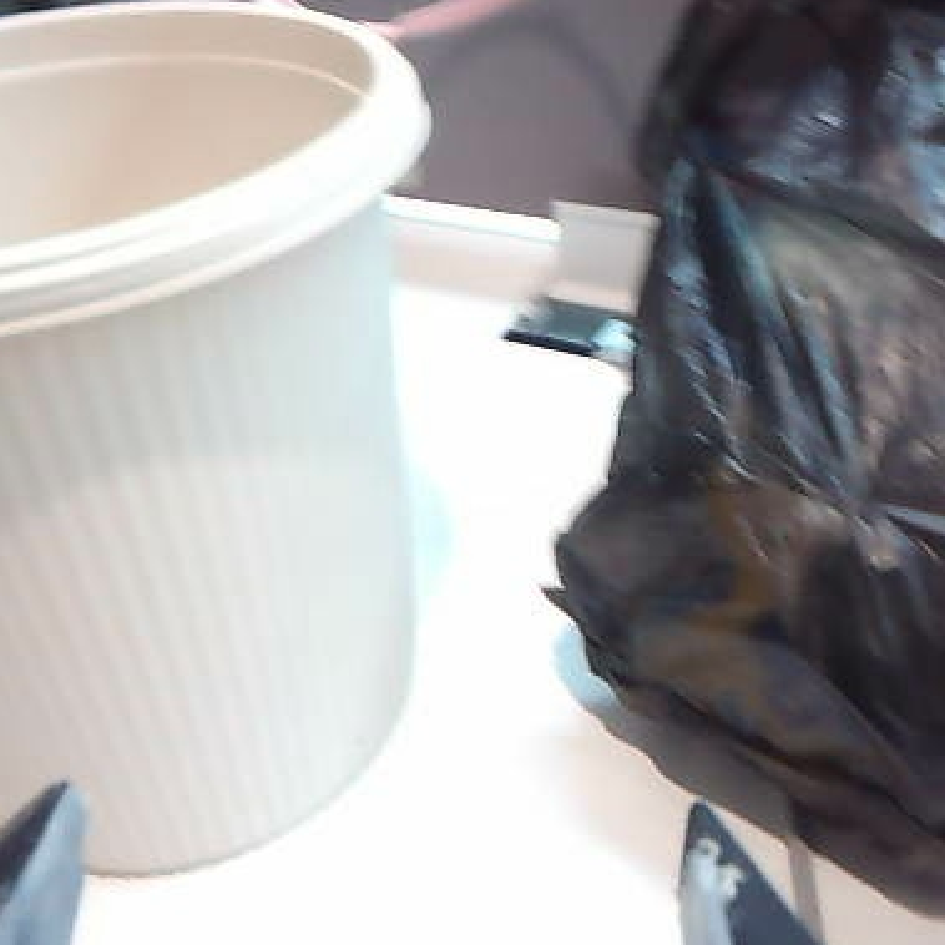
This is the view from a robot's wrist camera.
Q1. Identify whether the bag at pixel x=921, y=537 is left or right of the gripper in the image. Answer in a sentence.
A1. Measured against the claw, the bag at pixel x=921, y=537 lies right.

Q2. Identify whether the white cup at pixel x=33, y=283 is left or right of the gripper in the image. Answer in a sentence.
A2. Measured against the claw, the white cup at pixel x=33, y=283 lies left.

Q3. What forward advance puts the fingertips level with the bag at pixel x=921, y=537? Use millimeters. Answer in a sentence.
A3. For the fingertips to be even with the bag at pixel x=921, y=537, the arm must advance 203 millimeters.

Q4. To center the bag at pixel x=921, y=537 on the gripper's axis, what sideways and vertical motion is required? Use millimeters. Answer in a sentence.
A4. The in-plane displacement from the gripper axis to the bag at pixel x=921, y=537 amounts to 136 millimeters to the right and 144 millimeters down.

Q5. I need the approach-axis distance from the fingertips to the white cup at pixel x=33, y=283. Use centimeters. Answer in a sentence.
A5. For the fingertips to be even with the white cup at pixel x=33, y=283, the arm must advance 16.9 centimeters.

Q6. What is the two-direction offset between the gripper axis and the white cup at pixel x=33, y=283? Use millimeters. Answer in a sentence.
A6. In the gripper's own frame, pointing the fingers straight at the white cup at pixel x=33, y=283 calls for a shift of 99 millimeters to the left and 42 millimeters down.

